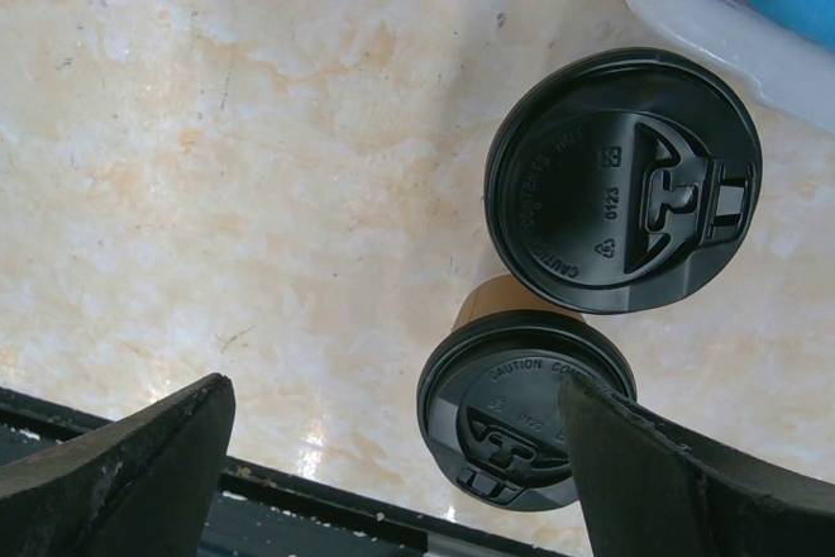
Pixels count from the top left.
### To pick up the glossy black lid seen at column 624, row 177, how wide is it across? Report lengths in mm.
84

